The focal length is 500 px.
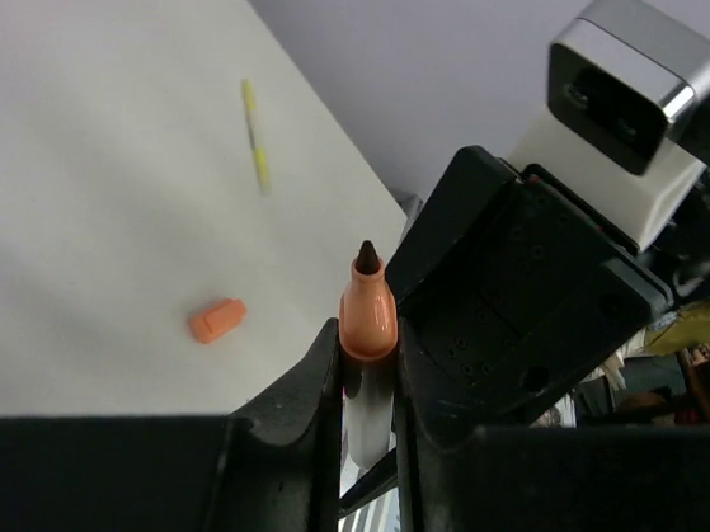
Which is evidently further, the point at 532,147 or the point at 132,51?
the point at 132,51

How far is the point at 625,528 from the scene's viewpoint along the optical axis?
0.03 meters

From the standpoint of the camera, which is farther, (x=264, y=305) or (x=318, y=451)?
(x=264, y=305)

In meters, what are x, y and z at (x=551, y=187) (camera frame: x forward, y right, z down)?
(0.172, 0.069, -0.028)

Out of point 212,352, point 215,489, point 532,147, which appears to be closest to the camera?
point 215,489

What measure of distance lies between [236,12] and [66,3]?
0.23 m

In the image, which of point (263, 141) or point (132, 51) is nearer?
point (132, 51)

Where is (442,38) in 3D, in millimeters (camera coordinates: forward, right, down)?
(648, 115, -299)

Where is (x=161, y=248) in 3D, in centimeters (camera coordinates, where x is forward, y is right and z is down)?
(38.6, -14.8, -1.4)

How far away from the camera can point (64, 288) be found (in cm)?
31.7

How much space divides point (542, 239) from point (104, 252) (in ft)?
0.97

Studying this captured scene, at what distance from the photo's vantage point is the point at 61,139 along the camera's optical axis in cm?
35.5

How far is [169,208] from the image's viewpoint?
1.331 ft

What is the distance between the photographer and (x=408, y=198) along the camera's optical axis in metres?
0.80

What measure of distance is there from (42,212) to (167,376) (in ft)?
0.44

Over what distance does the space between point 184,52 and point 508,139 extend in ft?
1.45

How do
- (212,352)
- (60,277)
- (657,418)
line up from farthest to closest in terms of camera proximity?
(657,418)
(212,352)
(60,277)

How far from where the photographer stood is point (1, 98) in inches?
13.11

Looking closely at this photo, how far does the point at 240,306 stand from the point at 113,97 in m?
0.20

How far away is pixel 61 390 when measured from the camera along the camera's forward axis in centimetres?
29.3

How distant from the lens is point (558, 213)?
0.548 feet

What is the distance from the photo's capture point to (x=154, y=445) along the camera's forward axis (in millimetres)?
34
